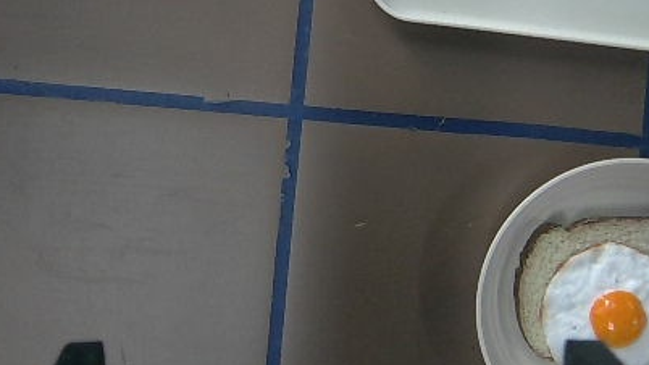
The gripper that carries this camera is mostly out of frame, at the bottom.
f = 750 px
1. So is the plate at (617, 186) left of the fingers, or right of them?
Right for the plate at (617, 186).
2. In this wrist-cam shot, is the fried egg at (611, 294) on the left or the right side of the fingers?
It's right for the fried egg at (611, 294).
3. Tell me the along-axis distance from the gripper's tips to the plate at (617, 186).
About 13.3 in along the axis.
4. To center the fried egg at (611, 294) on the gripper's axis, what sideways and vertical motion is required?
Shift 8.1 in to the right and 4.3 in down.
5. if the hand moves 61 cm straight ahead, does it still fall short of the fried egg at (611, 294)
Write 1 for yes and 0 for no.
0
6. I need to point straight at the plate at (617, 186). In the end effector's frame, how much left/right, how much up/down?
To center the plate at (617, 186) on the tool axis, the gripper moves 8.5 in to the right and 1.7 in down.
